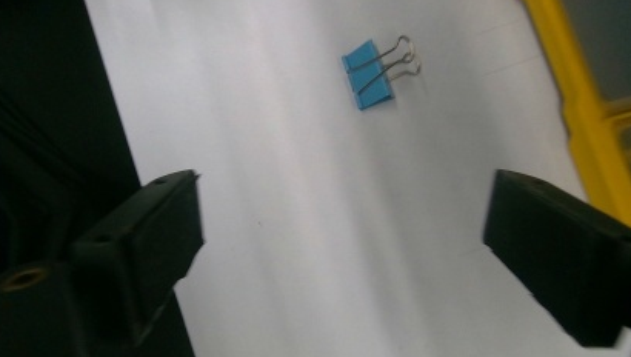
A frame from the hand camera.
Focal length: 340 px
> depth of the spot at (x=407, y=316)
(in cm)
That's 24.7 cm.
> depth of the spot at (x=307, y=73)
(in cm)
That's 25.4 cm.
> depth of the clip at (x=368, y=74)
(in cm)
That's 23.6 cm.
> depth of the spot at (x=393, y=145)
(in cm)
That's 25.1 cm.
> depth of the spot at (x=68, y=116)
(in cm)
That's 32.7 cm.
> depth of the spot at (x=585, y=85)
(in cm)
That's 21.9 cm.
